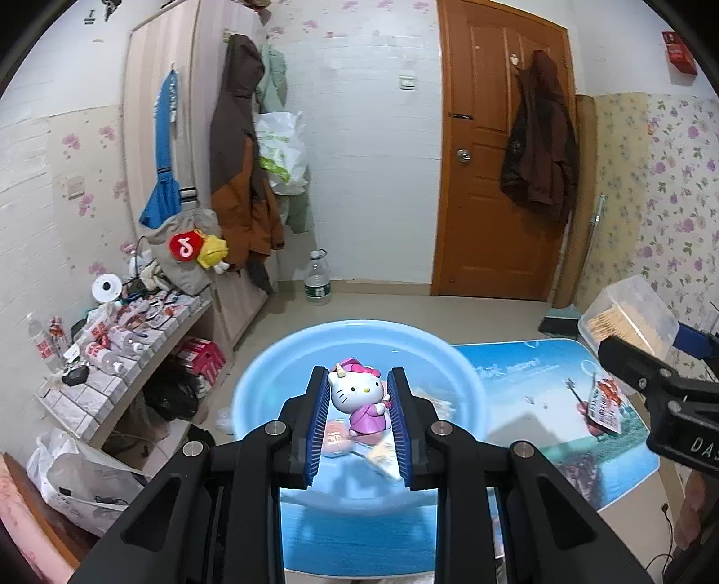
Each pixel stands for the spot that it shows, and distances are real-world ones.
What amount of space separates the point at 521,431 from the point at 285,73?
5.578ft

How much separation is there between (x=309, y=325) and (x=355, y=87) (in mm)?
1375

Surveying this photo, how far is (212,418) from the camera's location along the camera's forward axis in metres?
0.938

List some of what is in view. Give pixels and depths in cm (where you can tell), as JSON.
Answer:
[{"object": "round blue basin", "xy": [472, 395], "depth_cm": 25.9}, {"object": "small cat figurine", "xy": [360, 404], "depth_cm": 11.3}, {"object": "cluttered shelf", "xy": [117, 351]}]

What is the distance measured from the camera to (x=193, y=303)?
0.886m

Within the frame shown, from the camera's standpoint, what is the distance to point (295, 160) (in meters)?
1.009

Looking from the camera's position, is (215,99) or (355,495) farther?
(215,99)

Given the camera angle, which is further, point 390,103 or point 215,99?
point 390,103

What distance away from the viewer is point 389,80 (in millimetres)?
1138

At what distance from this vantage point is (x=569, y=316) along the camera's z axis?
1286 mm

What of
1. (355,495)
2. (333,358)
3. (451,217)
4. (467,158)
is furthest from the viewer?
(451,217)

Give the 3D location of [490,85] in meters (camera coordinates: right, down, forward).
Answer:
(0.752, -1.243, 1.063)

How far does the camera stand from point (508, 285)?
1686 mm

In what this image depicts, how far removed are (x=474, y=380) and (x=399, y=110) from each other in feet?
4.909

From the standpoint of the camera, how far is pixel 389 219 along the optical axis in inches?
61.92

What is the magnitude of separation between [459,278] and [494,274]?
0.252 m

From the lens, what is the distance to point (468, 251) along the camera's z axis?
1.603 meters

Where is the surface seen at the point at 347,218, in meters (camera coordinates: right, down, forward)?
(-0.069, -0.509, 1.589)
